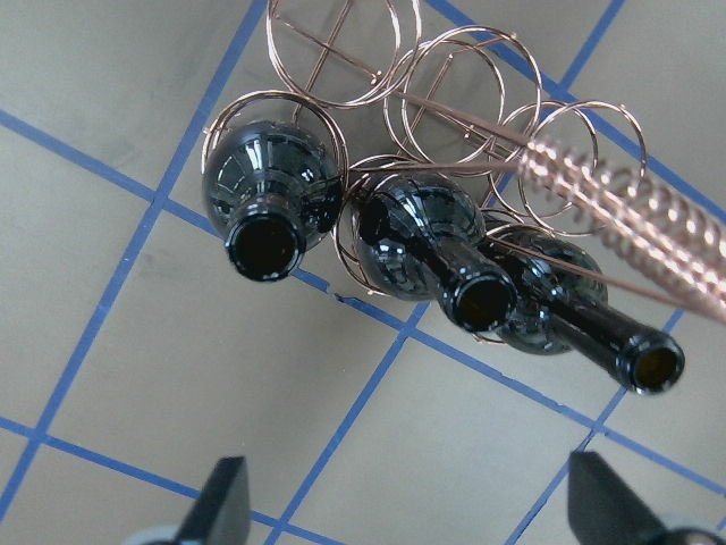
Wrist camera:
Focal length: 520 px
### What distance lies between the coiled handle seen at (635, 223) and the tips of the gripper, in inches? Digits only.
6.2

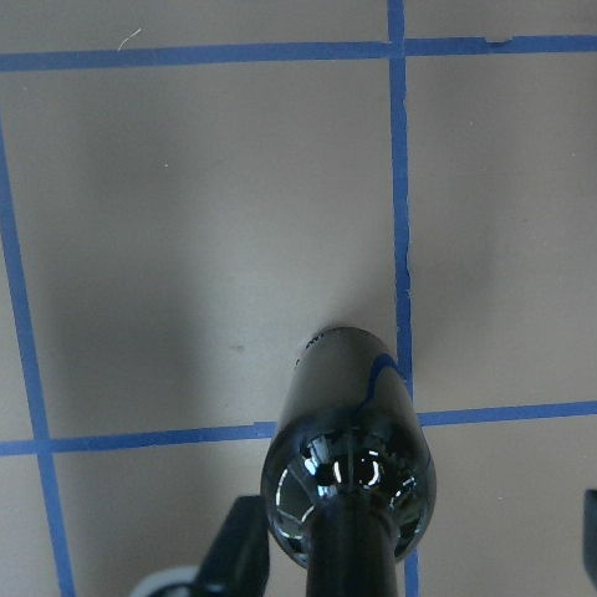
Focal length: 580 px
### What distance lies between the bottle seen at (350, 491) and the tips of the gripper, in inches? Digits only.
2.3

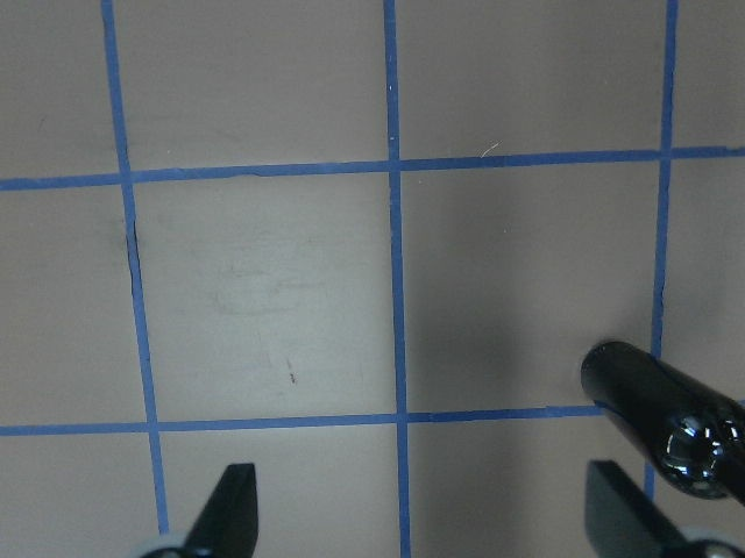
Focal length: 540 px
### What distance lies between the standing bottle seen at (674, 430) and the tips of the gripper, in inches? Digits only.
10.7

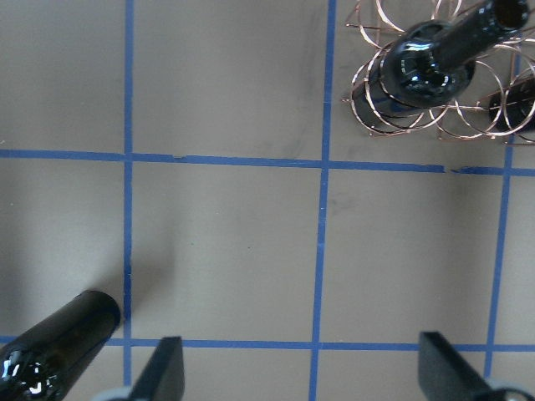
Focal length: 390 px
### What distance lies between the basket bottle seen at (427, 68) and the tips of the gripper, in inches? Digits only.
9.6

